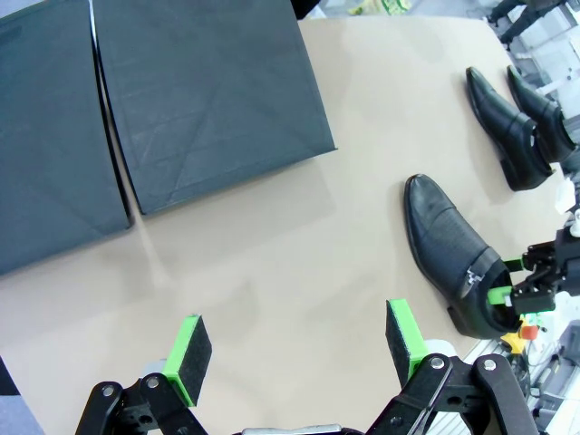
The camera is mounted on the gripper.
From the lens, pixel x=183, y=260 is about 339mm away.
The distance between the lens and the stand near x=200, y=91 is 290mm.
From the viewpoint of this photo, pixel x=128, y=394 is 89mm away.
